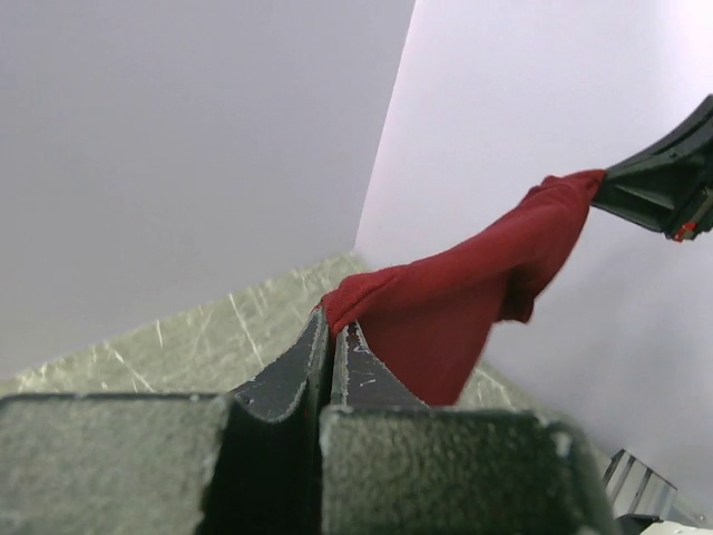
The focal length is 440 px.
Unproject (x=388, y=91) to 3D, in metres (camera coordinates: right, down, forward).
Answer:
(0.068, -0.366, 0.891)

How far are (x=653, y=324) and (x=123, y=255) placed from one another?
84.0 centimetres

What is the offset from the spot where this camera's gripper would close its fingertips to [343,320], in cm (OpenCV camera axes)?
(0.3, -0.3, -1.9)

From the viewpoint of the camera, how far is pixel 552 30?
0.661 metres

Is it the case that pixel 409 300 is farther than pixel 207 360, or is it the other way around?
pixel 207 360

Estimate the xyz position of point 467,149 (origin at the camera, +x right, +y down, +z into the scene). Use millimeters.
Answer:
(211, -226, 817)

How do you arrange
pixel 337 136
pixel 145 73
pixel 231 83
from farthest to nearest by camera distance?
pixel 337 136, pixel 231 83, pixel 145 73

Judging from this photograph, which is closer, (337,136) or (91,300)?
(91,300)

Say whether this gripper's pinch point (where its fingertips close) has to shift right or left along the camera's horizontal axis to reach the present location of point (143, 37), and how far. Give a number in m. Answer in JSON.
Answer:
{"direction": "left", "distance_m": 0.256}

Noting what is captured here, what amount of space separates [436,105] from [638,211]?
0.544 m

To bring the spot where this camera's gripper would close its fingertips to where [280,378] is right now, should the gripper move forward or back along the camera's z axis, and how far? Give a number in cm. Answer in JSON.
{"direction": "back", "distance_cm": 6.1}

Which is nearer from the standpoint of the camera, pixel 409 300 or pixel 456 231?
pixel 409 300

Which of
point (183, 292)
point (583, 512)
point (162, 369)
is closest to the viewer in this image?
point (583, 512)

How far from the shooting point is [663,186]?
0.348 meters

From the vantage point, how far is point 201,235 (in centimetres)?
76.3

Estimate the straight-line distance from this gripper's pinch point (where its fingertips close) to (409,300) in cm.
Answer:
2.9

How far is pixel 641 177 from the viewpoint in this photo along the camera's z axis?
1.154ft

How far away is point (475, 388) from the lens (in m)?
0.826

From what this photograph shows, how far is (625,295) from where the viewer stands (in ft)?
2.286

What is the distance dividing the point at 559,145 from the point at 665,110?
146mm

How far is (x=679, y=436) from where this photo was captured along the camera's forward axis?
70.3 centimetres

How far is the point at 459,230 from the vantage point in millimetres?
881

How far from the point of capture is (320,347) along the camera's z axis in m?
0.109

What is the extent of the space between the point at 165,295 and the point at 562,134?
0.727 metres

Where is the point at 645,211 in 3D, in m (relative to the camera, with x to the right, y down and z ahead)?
(0.246, -0.050, 0.366)

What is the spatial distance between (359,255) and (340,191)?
200 millimetres

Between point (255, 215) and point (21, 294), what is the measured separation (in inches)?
15.07
